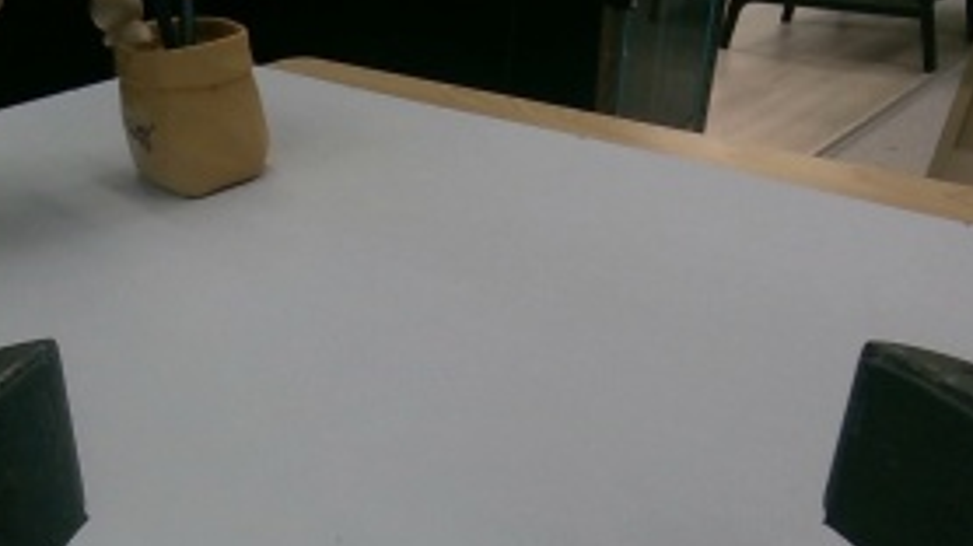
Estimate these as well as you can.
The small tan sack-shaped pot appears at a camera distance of thirty-eight centimetres.
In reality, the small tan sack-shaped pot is seven centimetres wide.
